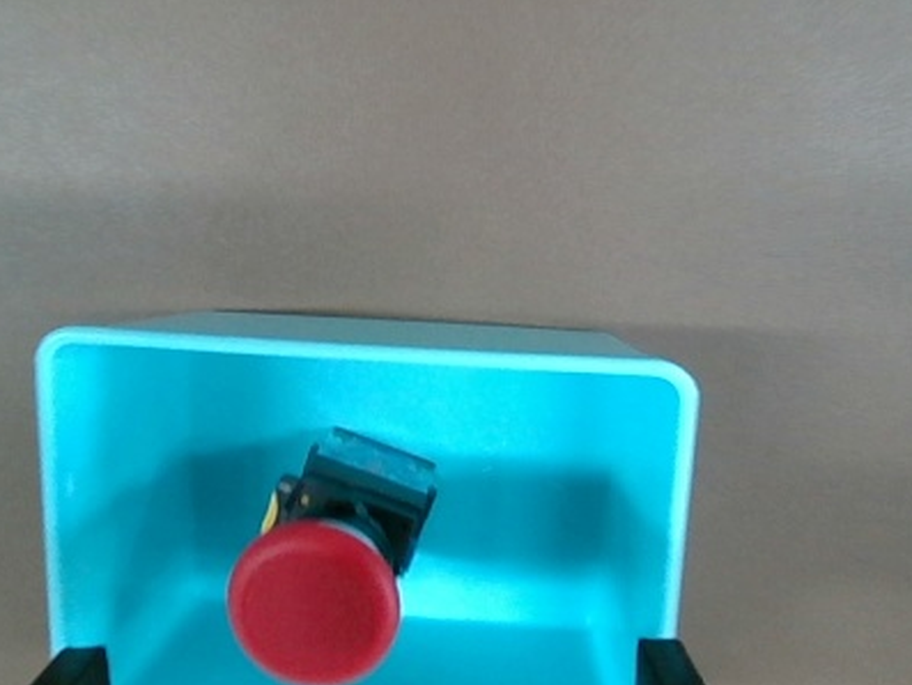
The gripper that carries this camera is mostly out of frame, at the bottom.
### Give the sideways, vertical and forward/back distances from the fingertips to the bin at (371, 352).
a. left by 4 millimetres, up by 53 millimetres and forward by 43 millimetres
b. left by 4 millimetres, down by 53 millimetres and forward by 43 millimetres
a. left by 4 millimetres, up by 53 millimetres and forward by 43 millimetres

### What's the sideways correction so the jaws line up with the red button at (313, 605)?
Left by 16 millimetres.

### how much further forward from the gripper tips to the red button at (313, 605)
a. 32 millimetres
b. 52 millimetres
a. 32 millimetres

